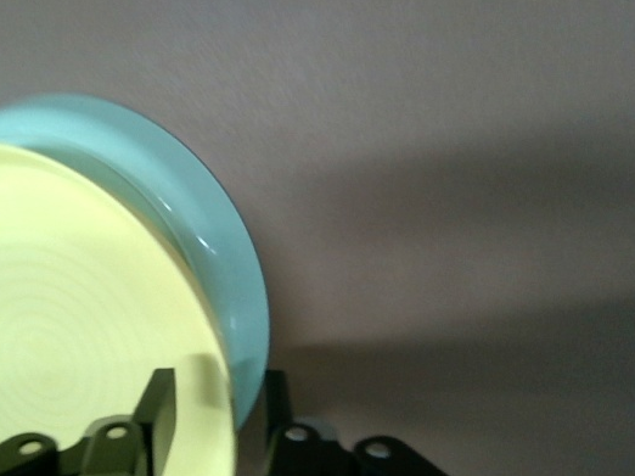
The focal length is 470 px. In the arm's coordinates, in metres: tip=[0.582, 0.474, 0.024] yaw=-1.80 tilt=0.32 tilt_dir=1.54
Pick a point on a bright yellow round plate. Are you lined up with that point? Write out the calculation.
Bright yellow round plate: pixel (23, 304)
Spot straight below the gripper: (224, 395)
Error right in the picture: about -0.090 m
Error up in the picture: about 0.024 m
Picture right, in the arm's axes = (cos(yaw), sin(yaw)) = (cos(-1.80), sin(-1.80)) = (-0.227, -0.974)
Picture up, in the arm's axes = (-sin(yaw), cos(yaw)) = (0.974, -0.227)
Move = error right * picture right + error up * picture up = -0.090 * (-0.227, -0.974) + 0.024 * (0.974, -0.227) = (0.044, 0.082) m
Goal = tip + move = (0.582, 0.474) + (0.044, 0.082) = (0.626, 0.556) m
Distance to move = sqrt(0.044^2 + 0.082^2) = 0.093 m
Lined up (within 0.02 m)? 0.093 >= 0.02, so no
